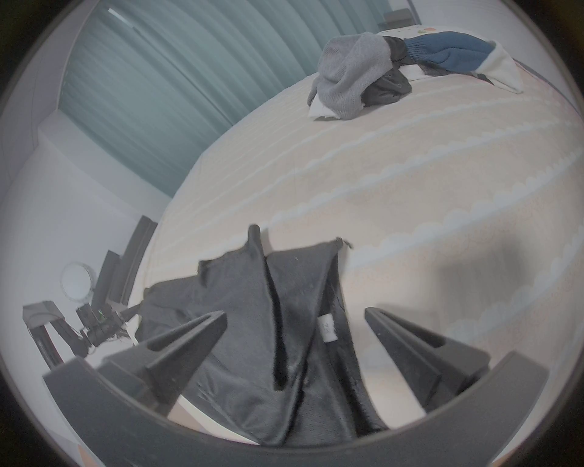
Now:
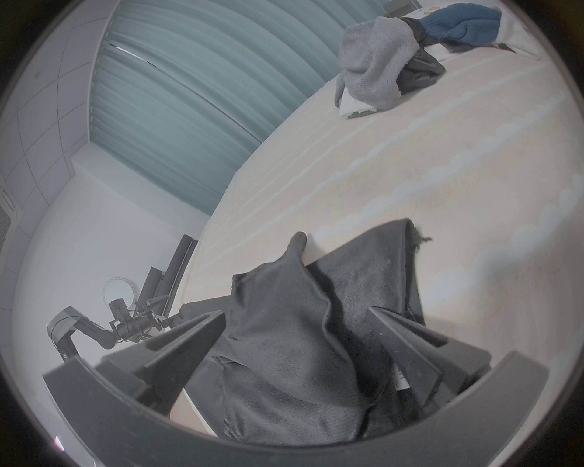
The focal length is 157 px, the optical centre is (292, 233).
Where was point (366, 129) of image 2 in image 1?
[326, 133]
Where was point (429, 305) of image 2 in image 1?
[346, 269]
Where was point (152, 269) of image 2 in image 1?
[109, 253]
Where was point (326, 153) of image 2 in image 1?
[290, 150]
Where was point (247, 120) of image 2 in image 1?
[220, 101]
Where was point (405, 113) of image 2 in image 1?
[361, 125]
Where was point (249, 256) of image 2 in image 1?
[214, 235]
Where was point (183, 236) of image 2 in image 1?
[142, 217]
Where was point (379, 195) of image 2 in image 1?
[323, 191]
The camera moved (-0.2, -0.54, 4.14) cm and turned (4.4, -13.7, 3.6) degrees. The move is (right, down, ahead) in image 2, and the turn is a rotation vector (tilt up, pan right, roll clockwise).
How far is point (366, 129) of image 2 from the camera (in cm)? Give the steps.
Match in image 1: (326, 133)
Lens distortion: too large to triangulate
Estimated depth ≈ 19.0 cm
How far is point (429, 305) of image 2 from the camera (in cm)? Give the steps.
Match in image 1: (346, 269)
Lens distortion: too large to triangulate
Estimated depth ≈ 6.7 cm
